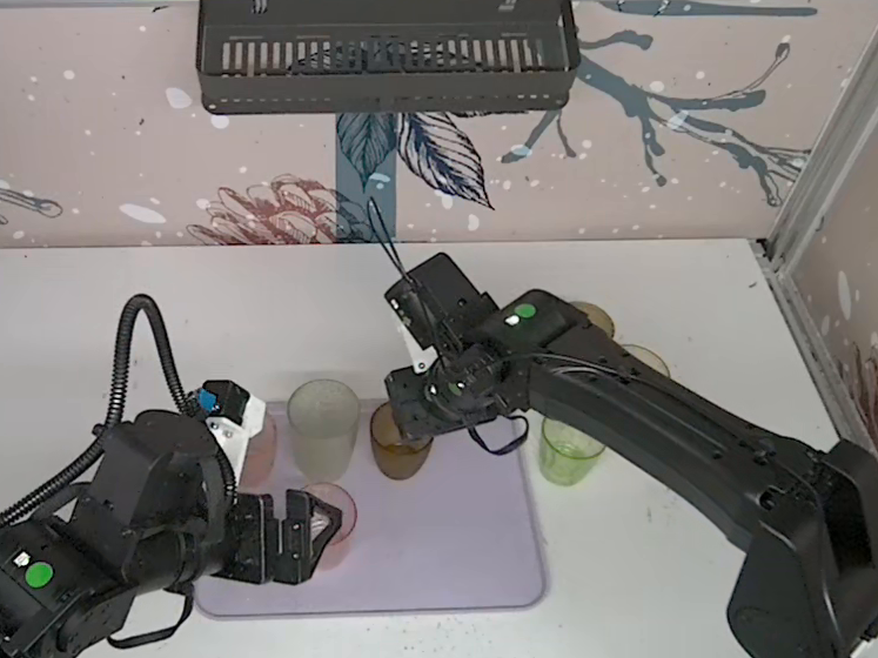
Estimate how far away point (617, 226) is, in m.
1.26
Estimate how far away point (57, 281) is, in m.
1.22
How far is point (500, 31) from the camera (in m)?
0.96
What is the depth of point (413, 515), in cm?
97.7
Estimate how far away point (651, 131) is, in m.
1.13
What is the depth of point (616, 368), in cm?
57.5
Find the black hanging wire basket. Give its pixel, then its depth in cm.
(256, 55), 94.7 cm
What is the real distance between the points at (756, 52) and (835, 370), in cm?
43.8
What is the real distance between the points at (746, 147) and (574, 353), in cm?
73.2
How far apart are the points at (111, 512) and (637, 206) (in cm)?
94.4
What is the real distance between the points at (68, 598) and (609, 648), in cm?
60.1
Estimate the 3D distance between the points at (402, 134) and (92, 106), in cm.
40.4
